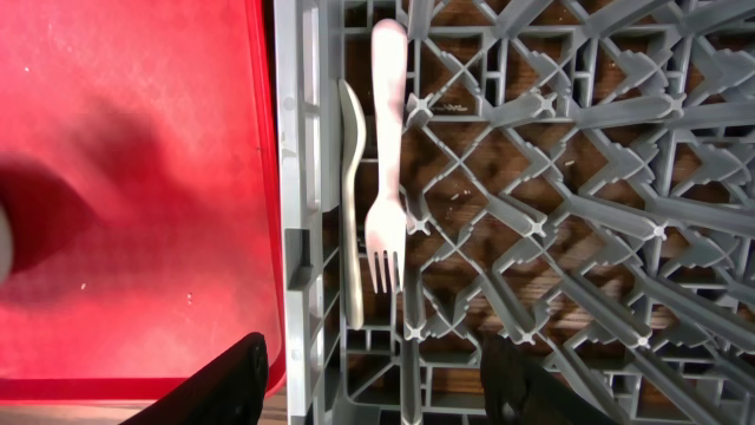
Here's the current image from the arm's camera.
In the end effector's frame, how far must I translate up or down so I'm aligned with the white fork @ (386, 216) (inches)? Down 1.0 inches.
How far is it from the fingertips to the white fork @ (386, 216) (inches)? Approximately 5.3 inches.
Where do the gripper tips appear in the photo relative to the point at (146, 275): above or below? Below.
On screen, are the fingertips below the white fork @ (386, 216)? Yes.
